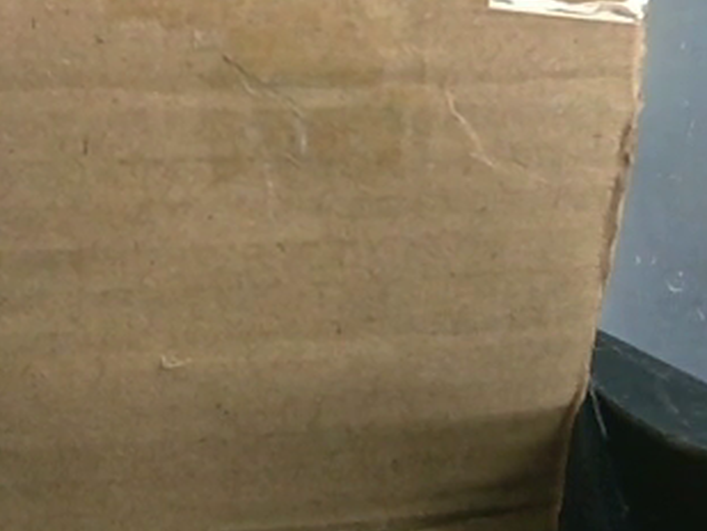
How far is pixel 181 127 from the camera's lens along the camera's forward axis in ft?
0.226

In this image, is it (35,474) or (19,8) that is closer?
(35,474)

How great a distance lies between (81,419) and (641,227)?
472 mm

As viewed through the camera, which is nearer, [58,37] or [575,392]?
[58,37]

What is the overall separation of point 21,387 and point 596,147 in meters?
0.053

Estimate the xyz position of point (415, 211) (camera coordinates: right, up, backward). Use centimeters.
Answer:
(0.5, 0.5, -7.6)

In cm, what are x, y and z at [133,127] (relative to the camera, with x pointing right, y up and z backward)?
(-1.7, 1.1, -6.8)

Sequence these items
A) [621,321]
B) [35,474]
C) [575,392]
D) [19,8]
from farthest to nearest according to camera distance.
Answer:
1. [621,321]
2. [575,392]
3. [19,8]
4. [35,474]

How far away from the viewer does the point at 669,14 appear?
536mm

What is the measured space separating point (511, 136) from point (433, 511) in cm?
4.7

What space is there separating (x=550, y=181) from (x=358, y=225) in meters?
0.017

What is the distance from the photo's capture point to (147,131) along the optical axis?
68 millimetres

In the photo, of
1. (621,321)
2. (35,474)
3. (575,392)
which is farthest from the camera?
(621,321)

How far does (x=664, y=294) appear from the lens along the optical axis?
0.521m

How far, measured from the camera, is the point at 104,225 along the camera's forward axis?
0.231 ft

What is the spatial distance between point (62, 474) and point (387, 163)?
44 mm

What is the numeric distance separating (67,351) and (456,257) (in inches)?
1.33

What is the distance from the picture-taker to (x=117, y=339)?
0.075 m

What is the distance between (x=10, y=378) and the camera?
0.074m

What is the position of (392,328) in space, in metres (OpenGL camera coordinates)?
(0.003, -0.005, -0.080)

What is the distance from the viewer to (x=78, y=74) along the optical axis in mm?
66

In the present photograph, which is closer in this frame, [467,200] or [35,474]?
[35,474]

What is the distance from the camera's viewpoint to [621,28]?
2.90 inches
